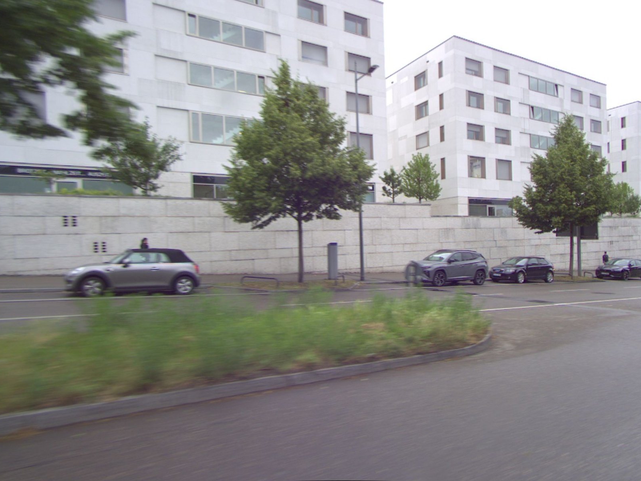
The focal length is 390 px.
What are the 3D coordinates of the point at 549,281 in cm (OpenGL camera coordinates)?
(1308, -222, -2171)

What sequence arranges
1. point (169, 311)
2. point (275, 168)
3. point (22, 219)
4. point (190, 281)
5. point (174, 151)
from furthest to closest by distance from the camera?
point (174, 151)
point (22, 219)
point (275, 168)
point (190, 281)
point (169, 311)

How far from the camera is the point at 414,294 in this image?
22.5ft

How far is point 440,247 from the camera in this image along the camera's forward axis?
91.4 feet

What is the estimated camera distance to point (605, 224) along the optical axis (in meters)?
37.9

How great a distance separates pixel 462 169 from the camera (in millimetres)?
35518

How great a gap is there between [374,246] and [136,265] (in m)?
15.7

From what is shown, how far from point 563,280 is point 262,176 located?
18467 millimetres

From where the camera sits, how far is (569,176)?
2257cm

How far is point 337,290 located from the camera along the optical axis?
14654 millimetres

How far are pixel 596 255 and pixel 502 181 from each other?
38.0 feet

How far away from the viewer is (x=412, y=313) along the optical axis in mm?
6583

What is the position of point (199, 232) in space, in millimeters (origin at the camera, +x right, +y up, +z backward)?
(-6066, 405, -20379)

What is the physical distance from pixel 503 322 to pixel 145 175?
58.1ft

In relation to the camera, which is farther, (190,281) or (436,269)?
(436,269)

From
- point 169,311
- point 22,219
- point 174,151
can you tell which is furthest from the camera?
point 174,151

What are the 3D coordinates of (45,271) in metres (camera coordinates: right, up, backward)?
(-11.52, -1.25, -17.32)

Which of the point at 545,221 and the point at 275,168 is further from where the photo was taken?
the point at 545,221

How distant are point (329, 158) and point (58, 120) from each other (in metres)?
10.7

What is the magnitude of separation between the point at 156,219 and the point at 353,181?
33.3ft

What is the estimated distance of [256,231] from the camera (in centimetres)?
2170

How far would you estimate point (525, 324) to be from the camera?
7.67 m

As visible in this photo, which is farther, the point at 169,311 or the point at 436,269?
the point at 436,269
